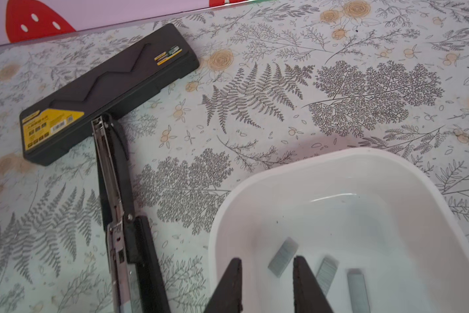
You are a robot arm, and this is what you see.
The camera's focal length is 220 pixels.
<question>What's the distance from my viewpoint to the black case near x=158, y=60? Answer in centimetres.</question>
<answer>The range from the camera to the black case is 31.3 cm.</answer>
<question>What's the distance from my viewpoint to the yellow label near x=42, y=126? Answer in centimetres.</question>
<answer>The range from the camera to the yellow label near x=42, y=126 is 29.3 cm.</answer>
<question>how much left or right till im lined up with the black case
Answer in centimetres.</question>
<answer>The lateral move that lines the hand up with the black case is 15.1 cm to the left.</answer>
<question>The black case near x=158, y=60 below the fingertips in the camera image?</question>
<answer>No.</answer>
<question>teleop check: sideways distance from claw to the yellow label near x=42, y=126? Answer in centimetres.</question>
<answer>The lateral move that lines the hand up with the yellow label near x=42, y=126 is 29.6 cm to the left.</answer>
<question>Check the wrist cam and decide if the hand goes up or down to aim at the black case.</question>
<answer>To point straight at the black case, the robot's hand shifts in its camera picture up.</answer>
